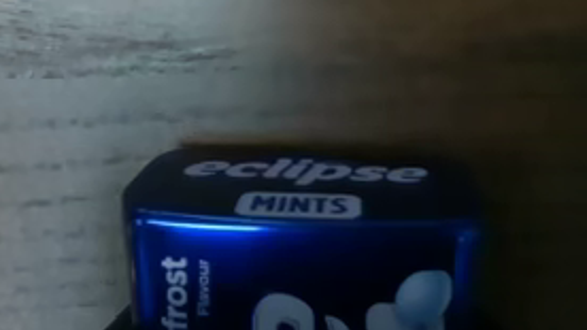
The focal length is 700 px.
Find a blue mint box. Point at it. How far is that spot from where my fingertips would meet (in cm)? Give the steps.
Where the fingertips would meet: pixel (334, 308), depth ≈ 9.9 cm
Blue mint box: pixel (305, 248), depth ≈ 7.4 cm
Forward = object depth - fingertip depth = 7.4 - 9.9 = -2.5 cm
Right of the fingertips ≈ -0.3 cm
Down from the fingertips ≈ -1.4 cm
Distance = √(forward² + right² + down²) = √((-2.5)² + (-0.3)² + (-1.4)²) = 2.9 cm
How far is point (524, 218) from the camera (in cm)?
9.8
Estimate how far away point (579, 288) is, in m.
0.100
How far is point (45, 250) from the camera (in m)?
0.098
